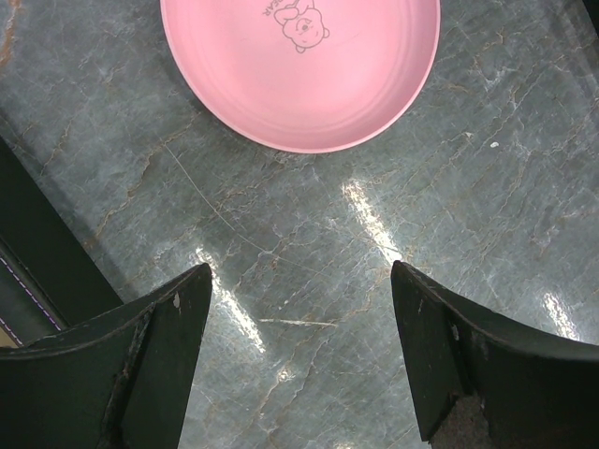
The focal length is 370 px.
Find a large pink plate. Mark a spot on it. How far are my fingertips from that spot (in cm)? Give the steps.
Where the fingertips would meet: pixel (301, 271), depth ≈ 14.9 cm
Large pink plate: pixel (304, 75), depth ≈ 28.1 cm
Forward = object depth - fingertip depth = 28.1 - 14.9 = 13.2 cm
Right of the fingertips ≈ 0.1 cm
Down from the fingertips ≈ -13.4 cm
Distance = √(forward² + right² + down²) = √(13.2² + 0.1² + (-13.4)²) = 18.8 cm
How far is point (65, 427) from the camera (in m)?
0.063
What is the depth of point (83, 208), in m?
0.270
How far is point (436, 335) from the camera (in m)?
0.097
